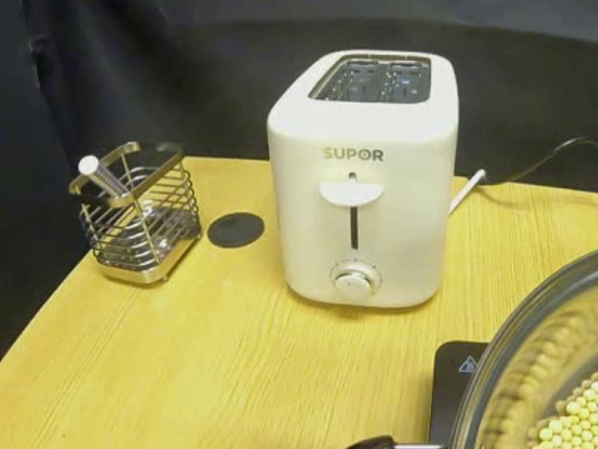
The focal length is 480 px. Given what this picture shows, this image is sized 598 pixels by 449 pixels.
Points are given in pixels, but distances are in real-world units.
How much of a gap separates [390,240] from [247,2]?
42.4 cm

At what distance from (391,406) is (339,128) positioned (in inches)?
7.65

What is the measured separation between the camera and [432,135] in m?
0.262

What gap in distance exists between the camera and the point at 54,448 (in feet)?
0.827

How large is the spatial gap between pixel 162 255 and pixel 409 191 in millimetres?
218

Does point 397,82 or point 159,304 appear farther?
point 159,304

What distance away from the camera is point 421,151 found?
26.4 cm

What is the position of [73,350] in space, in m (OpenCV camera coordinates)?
(-0.181, 0.104, 0.329)

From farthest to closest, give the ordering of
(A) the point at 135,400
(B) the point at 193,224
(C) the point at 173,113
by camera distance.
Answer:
(C) the point at 173,113 > (B) the point at 193,224 > (A) the point at 135,400

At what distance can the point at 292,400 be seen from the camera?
281 mm

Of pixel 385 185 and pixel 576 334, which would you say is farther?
pixel 385 185

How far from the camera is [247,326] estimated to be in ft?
1.120

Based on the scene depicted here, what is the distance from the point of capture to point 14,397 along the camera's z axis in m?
0.288

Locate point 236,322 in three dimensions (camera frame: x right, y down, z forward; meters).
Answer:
(-0.049, 0.081, 0.347)

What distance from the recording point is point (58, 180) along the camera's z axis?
2.240 feet

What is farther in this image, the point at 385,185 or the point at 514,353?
the point at 385,185

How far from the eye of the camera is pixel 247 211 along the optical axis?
0.478 metres

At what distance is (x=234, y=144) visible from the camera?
2.168 ft

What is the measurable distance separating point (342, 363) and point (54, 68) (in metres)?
0.649

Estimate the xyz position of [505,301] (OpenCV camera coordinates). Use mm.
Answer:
(164, 70, 348)

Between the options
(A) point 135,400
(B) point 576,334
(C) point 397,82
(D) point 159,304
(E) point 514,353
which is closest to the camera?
(E) point 514,353

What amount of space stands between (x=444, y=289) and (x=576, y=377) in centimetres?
18.1

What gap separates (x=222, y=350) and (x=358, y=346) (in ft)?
0.318
